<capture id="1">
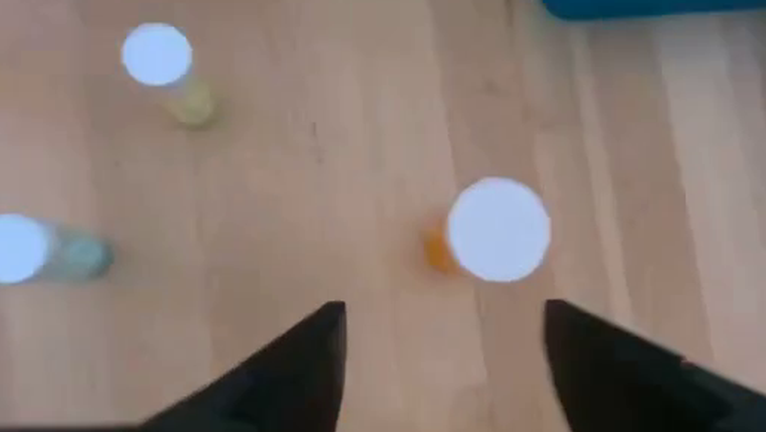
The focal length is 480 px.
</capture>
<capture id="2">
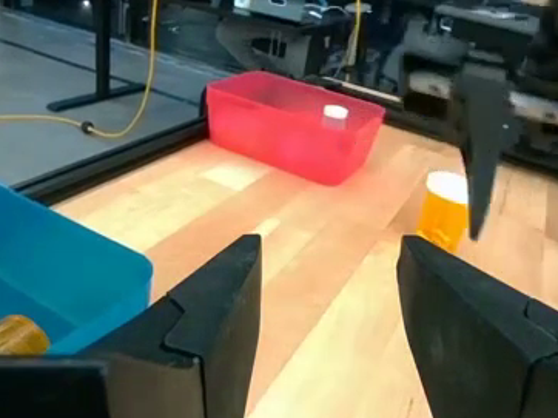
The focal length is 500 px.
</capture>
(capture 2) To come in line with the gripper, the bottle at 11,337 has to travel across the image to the right.
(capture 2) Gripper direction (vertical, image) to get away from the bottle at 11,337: up.
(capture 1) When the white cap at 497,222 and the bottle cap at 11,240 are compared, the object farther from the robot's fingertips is the bottle cap.
